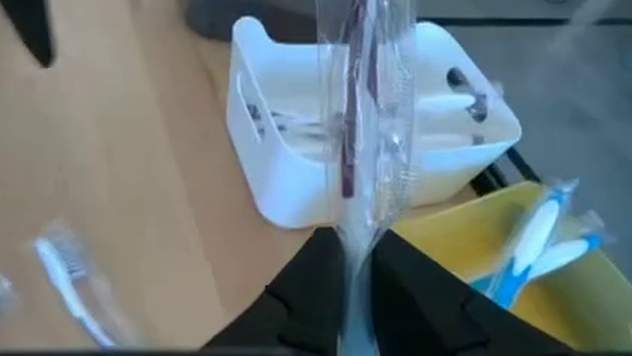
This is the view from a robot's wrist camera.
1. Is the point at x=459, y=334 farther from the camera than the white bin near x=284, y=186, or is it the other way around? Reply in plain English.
The white bin near x=284, y=186 is the more distant one.
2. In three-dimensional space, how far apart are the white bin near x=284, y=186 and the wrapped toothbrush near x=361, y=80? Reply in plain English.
Close to 0.201 metres.
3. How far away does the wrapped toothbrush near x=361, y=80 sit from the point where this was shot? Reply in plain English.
Its depth is about 0.105 metres.
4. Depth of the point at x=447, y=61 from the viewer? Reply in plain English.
Approximately 0.419 metres.
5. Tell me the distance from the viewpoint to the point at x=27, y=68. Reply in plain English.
0.357 metres.
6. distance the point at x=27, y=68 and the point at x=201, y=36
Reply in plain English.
They're about 0.146 metres apart.
